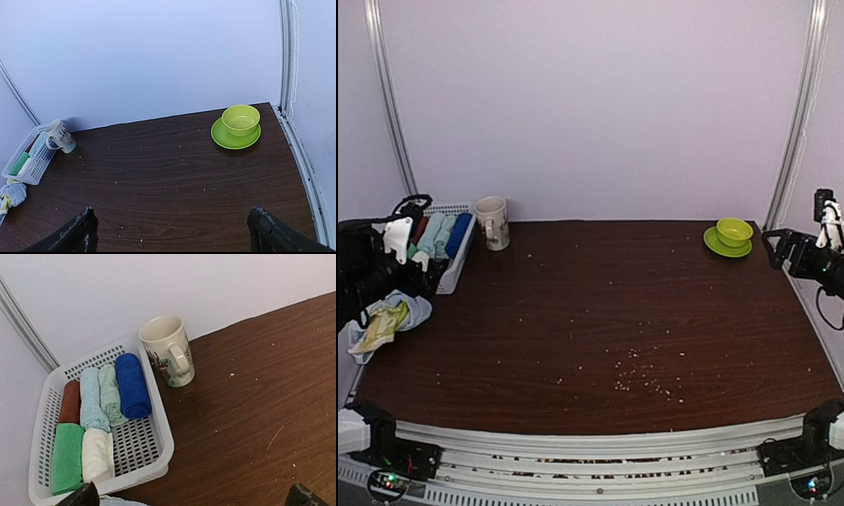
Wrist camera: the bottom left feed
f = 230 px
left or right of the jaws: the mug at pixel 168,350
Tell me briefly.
To center on the mug at pixel 168,350, the arm must translate left.
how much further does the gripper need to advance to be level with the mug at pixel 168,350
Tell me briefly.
To be level with the mug at pixel 168,350, the gripper must still advance 34.1 centimeters.
